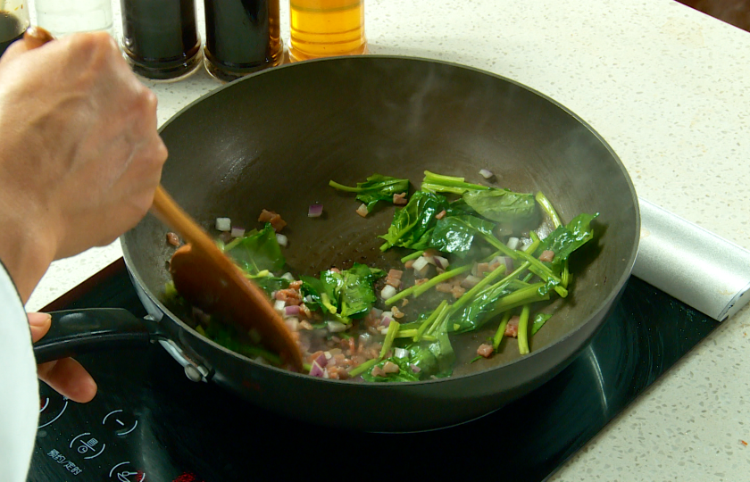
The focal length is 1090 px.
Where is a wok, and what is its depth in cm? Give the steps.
Location: (354, 145)
Edge pixels: (121, 238), (635, 198)
Size in the image = √((635 − 121)² + (238 − 198)²) = 516 px
Real size ≈ 32.4 cm
Distance from the camera = focal length × real size ÷ size in the image = 1090 × 32.4 ÷ 516 = 68.4 cm
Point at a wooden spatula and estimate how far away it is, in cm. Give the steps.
Location: (211, 270)
Edge pixels: (23, 35), (296, 369)
Size in the image = √((296 − 23)² + (369 − 35)²) = 431 px
Real size ≈ 22.6 cm
Distance from the camera = focal length × real size ÷ size in the image = 1090 × 22.6 ÷ 431 = 57.2 cm
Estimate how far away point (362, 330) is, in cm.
64.9
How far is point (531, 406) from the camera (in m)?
0.571
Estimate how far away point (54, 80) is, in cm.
45.1
